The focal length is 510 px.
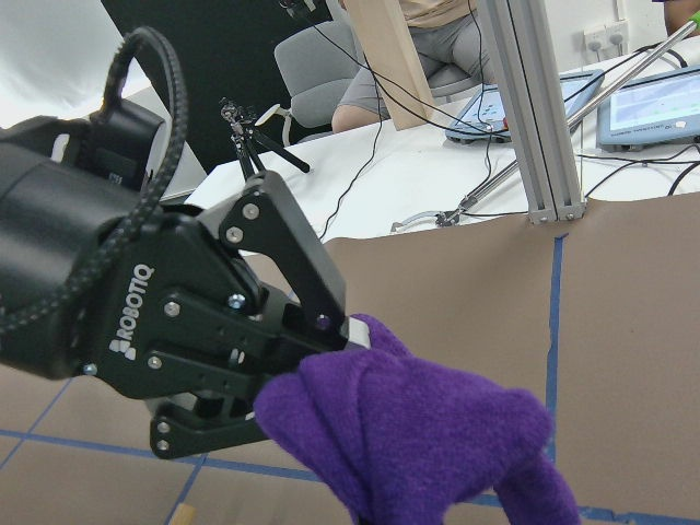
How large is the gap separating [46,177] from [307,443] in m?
0.116

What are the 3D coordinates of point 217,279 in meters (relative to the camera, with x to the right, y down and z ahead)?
(-0.045, 0.006, 0.170)

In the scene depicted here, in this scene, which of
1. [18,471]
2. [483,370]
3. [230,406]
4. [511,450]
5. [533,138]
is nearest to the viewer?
[511,450]

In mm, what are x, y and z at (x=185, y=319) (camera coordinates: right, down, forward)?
(-57, 20, 173)

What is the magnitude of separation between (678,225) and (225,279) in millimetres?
588

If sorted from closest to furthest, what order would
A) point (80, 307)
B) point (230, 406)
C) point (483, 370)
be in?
point (80, 307)
point (230, 406)
point (483, 370)

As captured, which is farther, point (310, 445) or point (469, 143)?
point (469, 143)

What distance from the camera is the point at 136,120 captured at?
0.675 feet

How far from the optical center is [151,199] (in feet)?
0.494

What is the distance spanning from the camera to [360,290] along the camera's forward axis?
0.739m

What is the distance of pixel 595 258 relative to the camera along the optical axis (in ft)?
1.956

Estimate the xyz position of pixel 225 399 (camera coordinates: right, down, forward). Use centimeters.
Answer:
(-5.0, 5.5, 20.2)

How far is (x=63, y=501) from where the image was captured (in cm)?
66.8

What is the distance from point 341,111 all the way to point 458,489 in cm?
155.5

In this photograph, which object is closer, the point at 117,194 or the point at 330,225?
the point at 117,194

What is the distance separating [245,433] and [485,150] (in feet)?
3.299

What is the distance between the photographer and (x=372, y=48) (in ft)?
4.073

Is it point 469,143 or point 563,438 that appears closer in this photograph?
point 563,438

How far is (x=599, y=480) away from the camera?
41.5cm

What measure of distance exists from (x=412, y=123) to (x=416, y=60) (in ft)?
0.507

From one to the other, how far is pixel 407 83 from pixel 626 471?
107.0 cm

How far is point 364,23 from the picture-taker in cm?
120.8

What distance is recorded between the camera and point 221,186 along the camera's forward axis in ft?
5.178
